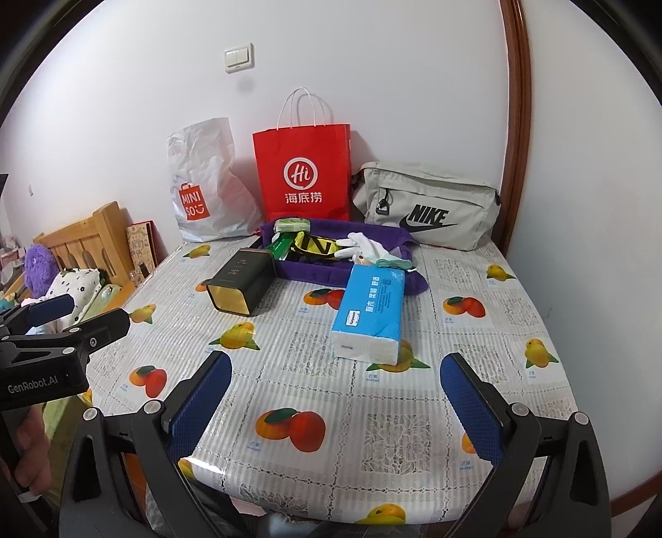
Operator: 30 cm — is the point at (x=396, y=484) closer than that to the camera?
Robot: yes
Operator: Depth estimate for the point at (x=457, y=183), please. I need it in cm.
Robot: about 51.5 cm
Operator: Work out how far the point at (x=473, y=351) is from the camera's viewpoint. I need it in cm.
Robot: about 33.5 cm
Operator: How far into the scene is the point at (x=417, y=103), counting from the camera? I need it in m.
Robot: about 0.544 m
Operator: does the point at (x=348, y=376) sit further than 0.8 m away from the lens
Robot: no
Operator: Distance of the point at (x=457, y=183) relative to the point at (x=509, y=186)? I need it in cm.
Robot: about 27.1 cm
